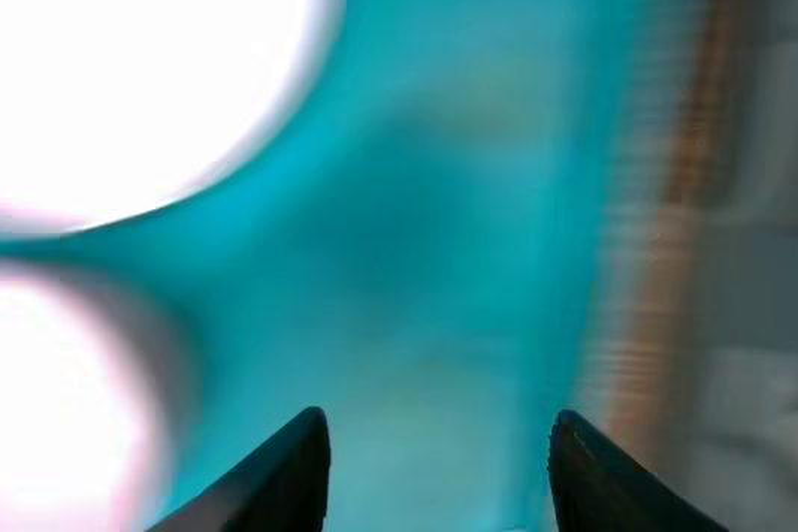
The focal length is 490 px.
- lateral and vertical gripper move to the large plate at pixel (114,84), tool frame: left 0.116 m, up 0.057 m
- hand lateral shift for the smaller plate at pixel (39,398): left 0.155 m
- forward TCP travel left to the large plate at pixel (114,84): 0.109 m
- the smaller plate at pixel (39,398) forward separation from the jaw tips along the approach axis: 0.075 m
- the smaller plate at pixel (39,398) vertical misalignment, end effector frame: down 0.055 m
